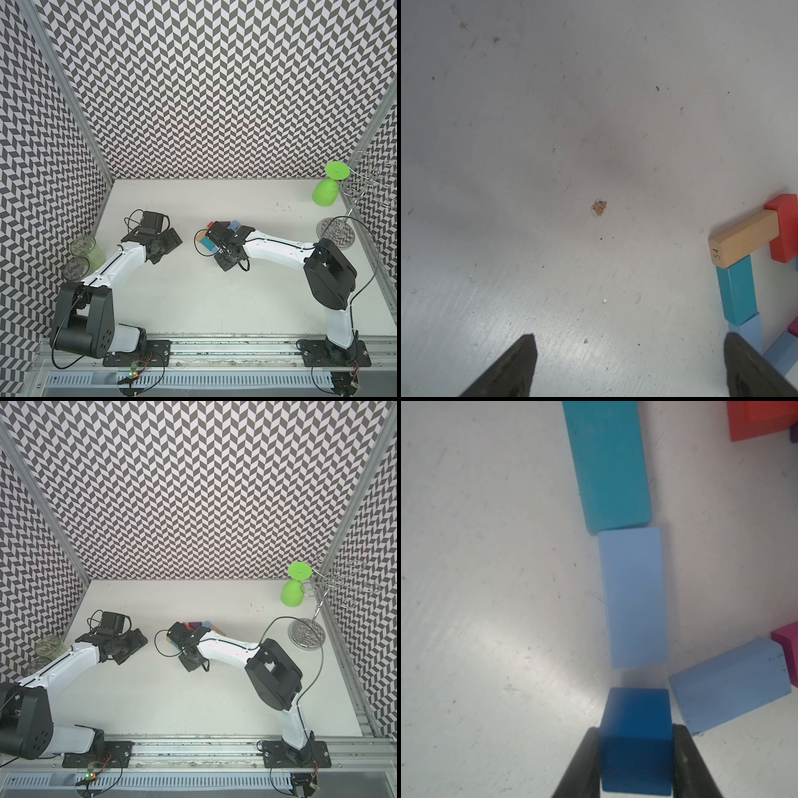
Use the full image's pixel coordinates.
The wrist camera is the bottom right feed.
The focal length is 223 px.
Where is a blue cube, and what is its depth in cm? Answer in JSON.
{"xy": [637, 741], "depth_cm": 8.2}
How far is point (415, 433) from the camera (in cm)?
9.1
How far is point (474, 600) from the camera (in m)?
0.10
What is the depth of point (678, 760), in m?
0.07
